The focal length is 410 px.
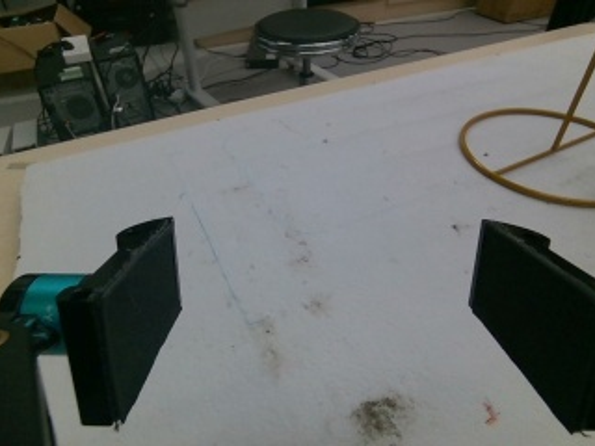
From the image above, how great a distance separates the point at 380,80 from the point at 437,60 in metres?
0.112

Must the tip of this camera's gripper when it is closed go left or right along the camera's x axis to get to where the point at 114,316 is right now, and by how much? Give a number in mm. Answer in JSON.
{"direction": "left", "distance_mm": 38}

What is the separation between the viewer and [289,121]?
43.0 centimetres

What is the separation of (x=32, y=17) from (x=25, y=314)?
8.465 ft

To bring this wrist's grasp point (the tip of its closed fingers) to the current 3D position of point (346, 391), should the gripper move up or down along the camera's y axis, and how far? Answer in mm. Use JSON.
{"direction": "down", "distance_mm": 81}

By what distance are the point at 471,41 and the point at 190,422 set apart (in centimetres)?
270.2

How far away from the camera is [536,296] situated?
0.263ft

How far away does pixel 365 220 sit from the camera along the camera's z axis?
313 mm

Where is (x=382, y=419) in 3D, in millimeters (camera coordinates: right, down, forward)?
(42, 98, 203)

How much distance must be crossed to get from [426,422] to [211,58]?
7.870ft

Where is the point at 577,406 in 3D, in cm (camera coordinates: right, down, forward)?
(4.7, 3.1, 6.9)

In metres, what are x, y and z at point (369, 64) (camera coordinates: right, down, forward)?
(0.380, -0.849, 2.163)

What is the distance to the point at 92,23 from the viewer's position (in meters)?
2.342

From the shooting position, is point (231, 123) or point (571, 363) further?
point (231, 123)

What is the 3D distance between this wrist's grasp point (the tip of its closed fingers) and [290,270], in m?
0.165

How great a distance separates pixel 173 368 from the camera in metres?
0.224

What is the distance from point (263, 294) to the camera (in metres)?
0.262

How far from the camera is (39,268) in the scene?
0.282m

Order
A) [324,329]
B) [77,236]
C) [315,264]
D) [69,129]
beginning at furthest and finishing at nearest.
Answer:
1. [69,129]
2. [77,236]
3. [315,264]
4. [324,329]

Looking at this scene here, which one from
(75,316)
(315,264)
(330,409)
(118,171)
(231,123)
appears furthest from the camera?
(231,123)

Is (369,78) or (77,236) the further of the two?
(369,78)

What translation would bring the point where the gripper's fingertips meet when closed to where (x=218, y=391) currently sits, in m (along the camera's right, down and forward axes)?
(-0.049, 0.083, 0.101)

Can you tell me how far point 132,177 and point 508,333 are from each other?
0.342 metres

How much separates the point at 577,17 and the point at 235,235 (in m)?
1.545

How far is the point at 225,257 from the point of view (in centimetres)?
28.6

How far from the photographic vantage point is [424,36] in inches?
97.69

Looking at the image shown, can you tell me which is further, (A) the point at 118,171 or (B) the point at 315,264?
(A) the point at 118,171
